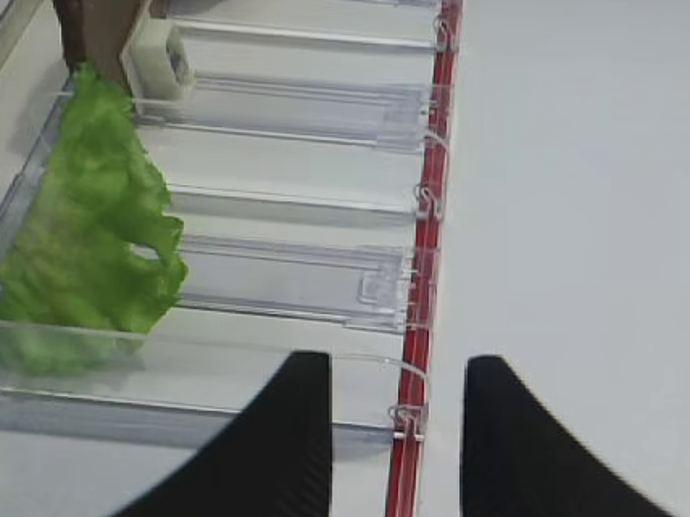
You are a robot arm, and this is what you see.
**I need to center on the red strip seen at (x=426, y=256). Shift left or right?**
right

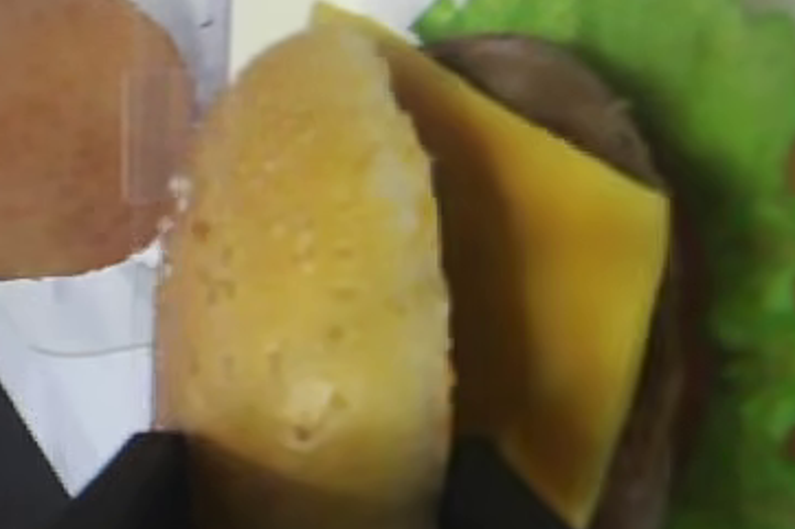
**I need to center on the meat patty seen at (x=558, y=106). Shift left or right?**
right

